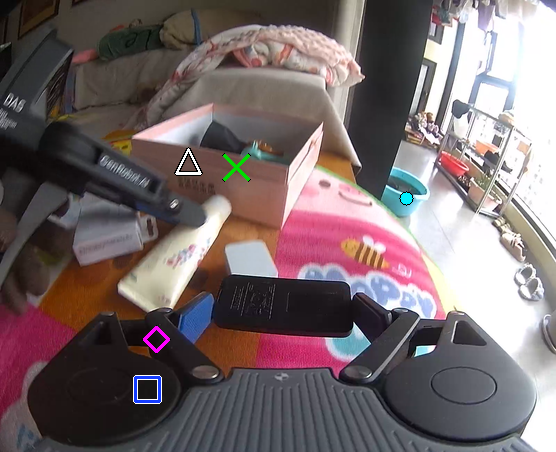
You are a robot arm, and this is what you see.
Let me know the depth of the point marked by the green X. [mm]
About 233mm
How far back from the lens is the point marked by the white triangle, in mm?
About 244mm
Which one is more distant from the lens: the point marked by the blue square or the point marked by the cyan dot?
The point marked by the cyan dot
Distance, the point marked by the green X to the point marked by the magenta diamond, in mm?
About 189mm
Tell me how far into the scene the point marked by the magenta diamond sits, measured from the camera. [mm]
About 71mm
